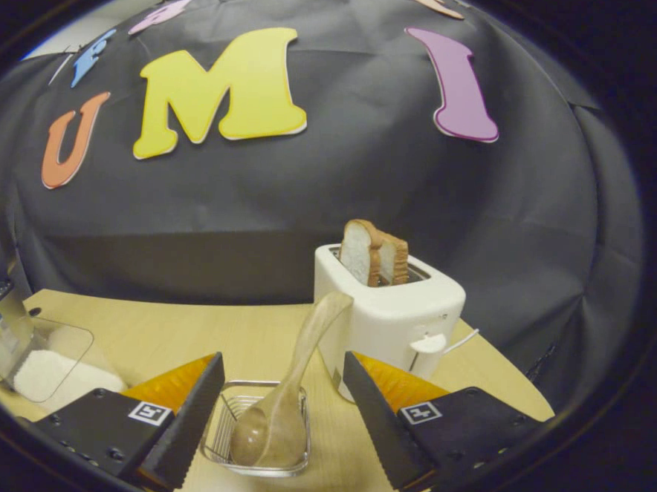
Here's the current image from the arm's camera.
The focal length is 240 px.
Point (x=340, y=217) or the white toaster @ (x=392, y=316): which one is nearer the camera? the white toaster @ (x=392, y=316)
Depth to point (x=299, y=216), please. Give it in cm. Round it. 41 cm
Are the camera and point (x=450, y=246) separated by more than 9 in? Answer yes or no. yes
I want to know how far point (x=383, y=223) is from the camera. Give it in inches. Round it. 17 in
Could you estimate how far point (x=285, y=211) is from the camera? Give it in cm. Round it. 41 cm
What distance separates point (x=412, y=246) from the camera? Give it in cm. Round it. 45 cm
